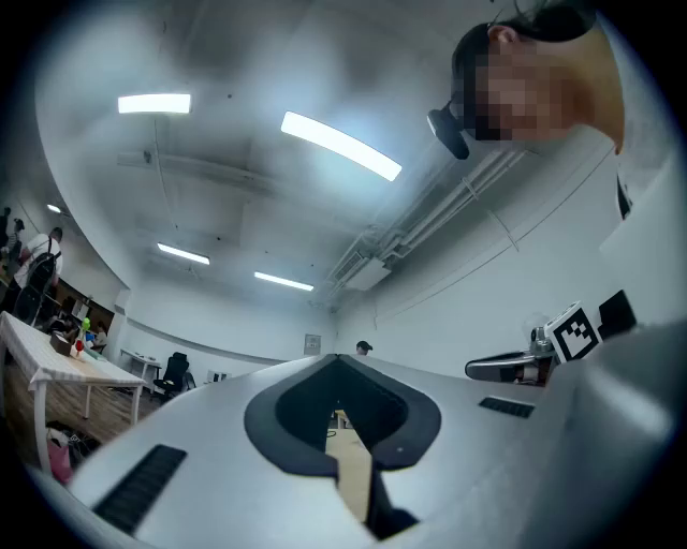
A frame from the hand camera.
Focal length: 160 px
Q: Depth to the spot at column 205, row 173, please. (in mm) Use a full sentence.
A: The estimated depth of the spot at column 205, row 173 from the camera is 1849 mm.
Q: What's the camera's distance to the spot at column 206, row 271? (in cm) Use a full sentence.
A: The estimated depth of the spot at column 206, row 271 from the camera is 350.7 cm.
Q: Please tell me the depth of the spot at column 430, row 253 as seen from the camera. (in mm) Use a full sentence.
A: The range from the camera to the spot at column 430, row 253 is 2534 mm.
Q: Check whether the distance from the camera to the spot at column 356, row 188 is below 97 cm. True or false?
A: false
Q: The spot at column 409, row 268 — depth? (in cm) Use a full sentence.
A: The spot at column 409, row 268 lies at roughly 289.8 cm from the camera.
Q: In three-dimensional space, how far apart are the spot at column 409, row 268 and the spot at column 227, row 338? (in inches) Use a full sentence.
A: The 3D distance between the spot at column 409, row 268 and the spot at column 227, row 338 comes to 174.3 in.
